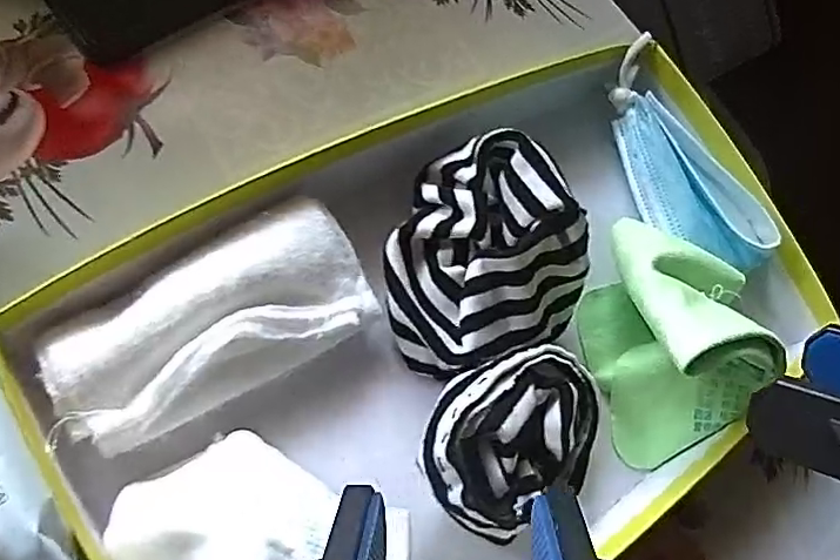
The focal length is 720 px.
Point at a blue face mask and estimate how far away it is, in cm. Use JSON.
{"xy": [692, 184], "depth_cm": 28.0}
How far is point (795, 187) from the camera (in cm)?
98.9
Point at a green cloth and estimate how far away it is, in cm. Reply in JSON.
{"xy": [669, 337], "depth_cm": 22.4}
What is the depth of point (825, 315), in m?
0.283
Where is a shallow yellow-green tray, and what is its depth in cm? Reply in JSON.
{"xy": [334, 159], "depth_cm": 22.5}
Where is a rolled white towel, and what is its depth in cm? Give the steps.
Pixel: (210, 325)
Edges: (163, 271), (235, 399)
Apparent size = √((235 − 163)² + (399 − 271)²) = 147 px
Physical size ≈ 4.3 cm
Depth = focal length × physical size / apparent size = 720 × 4.3 / 147 = 21.1 cm
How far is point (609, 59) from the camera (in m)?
0.284
